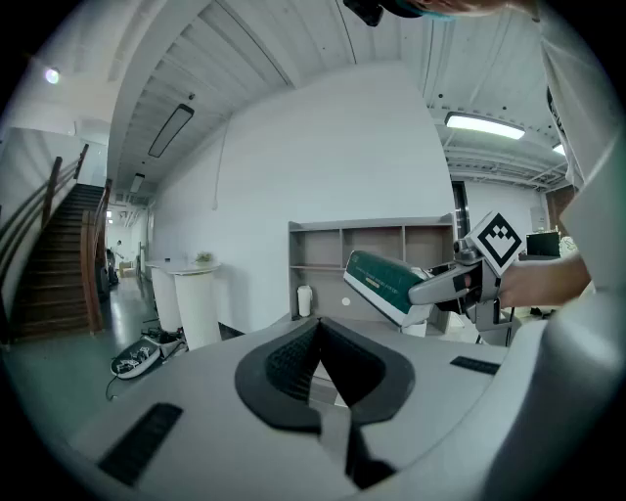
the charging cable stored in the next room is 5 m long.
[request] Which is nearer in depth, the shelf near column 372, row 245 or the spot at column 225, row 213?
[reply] shelf near column 372, row 245
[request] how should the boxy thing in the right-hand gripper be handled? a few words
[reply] keep a firm grip, lower gently
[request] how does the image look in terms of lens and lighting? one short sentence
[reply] it's a wide fisheye view with dark corners and fairly even indoor light.
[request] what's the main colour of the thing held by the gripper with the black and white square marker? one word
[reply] green
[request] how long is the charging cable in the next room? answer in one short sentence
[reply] the charging cable is 5 m long.
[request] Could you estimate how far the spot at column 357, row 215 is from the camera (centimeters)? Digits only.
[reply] 84.5
